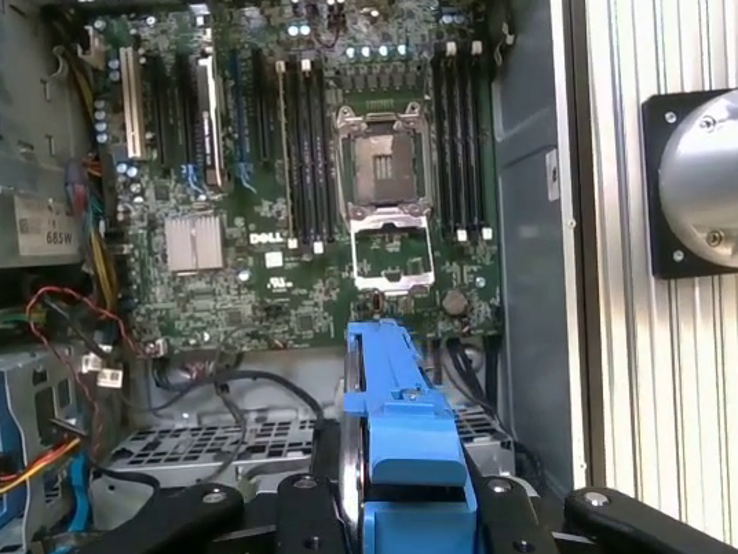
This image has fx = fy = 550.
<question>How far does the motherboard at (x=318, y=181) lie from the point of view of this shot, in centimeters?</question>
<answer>44.3 centimeters</answer>
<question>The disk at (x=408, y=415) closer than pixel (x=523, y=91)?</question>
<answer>yes</answer>
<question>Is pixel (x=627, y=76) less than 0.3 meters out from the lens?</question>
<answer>no</answer>
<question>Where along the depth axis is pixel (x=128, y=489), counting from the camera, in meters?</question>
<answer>0.367 meters</answer>
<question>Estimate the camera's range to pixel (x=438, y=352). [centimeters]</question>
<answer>47.6 centimeters</answer>
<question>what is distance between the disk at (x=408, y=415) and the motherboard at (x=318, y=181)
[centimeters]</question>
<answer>34.7 centimeters</answer>
